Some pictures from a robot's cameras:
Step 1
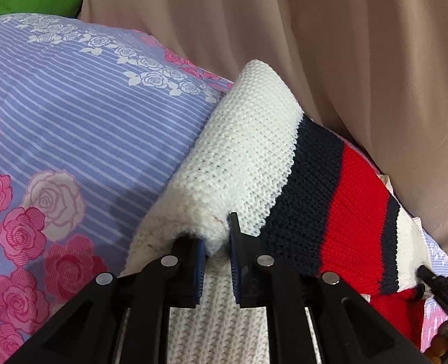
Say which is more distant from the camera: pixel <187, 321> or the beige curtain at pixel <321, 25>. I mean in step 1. the beige curtain at pixel <321, 25>
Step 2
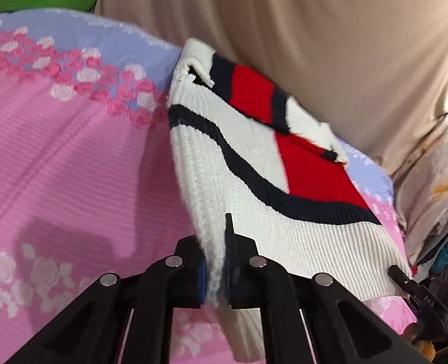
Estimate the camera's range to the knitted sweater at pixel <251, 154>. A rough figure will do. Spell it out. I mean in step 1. five inches
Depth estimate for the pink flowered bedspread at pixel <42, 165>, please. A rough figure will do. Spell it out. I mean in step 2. six inches
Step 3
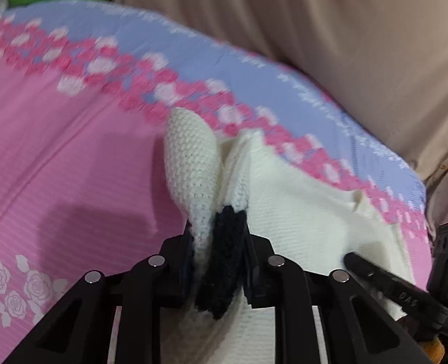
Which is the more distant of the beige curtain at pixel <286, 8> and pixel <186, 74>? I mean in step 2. the beige curtain at pixel <286, 8>
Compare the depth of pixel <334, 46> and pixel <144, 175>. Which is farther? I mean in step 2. pixel <334, 46>
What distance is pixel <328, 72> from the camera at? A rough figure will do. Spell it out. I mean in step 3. eighteen inches
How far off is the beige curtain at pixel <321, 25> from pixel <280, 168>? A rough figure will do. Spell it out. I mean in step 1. eight inches
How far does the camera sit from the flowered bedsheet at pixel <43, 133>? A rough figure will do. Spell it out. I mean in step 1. four inches
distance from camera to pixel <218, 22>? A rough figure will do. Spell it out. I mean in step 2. seventeen inches
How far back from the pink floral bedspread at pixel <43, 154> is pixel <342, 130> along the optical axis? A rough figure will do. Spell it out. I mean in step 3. twelve inches
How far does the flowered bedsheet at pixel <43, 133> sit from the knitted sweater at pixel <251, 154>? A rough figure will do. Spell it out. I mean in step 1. six inches
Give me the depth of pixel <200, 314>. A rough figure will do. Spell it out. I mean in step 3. three inches
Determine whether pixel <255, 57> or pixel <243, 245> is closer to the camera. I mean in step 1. pixel <243, 245>
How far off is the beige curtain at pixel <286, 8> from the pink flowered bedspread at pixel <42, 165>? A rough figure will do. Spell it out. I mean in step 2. twenty-one inches
